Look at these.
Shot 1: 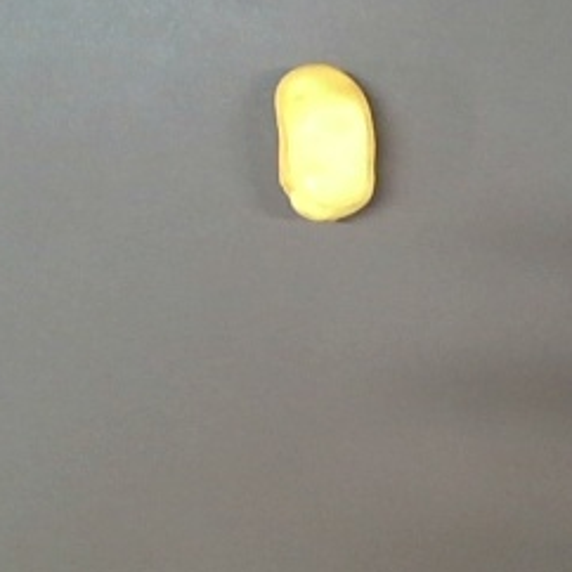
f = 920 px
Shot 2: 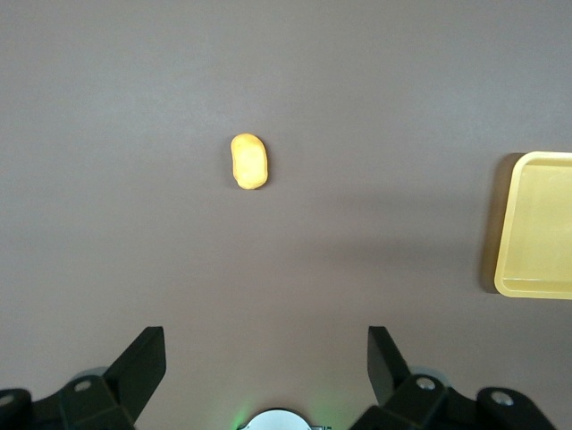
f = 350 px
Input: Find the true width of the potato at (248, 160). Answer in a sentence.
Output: That'd be about 6.0 cm.
